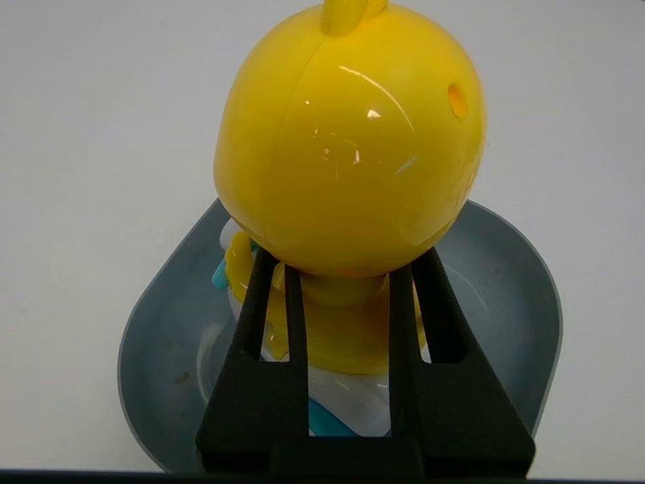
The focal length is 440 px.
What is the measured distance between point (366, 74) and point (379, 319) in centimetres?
6.5

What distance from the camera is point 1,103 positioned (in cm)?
24.0

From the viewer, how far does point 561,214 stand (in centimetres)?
19.8

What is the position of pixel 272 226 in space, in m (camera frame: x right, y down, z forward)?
(-0.010, -0.003, 0.085)

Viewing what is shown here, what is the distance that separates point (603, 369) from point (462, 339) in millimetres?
116

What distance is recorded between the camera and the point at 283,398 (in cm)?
7.4

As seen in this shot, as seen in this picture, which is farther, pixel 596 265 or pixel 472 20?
pixel 472 20

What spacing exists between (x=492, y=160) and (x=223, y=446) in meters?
0.188

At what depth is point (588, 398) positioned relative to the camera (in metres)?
0.162

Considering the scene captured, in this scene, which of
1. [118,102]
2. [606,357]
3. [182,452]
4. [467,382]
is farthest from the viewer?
[118,102]

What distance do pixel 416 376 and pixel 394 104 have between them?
4.8 cm

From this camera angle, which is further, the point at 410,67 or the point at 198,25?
the point at 198,25

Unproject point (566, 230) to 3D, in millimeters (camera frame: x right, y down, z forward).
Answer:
(106, -5, 194)

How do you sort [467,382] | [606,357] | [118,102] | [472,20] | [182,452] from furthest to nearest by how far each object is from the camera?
[472,20] > [118,102] > [606,357] > [182,452] > [467,382]

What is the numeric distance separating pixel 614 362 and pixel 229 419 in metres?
0.159

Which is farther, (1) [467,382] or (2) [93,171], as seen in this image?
(2) [93,171]

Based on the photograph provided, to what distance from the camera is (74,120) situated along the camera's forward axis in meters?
0.232

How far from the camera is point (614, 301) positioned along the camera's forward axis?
17.9cm

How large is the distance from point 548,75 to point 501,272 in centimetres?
13.1

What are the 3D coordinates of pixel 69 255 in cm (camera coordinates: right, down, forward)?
(-11.6, 0.6, 19.3)

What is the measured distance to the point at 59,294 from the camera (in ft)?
0.606

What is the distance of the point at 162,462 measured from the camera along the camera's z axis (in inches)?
5.16

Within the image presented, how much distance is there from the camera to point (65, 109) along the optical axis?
236 millimetres
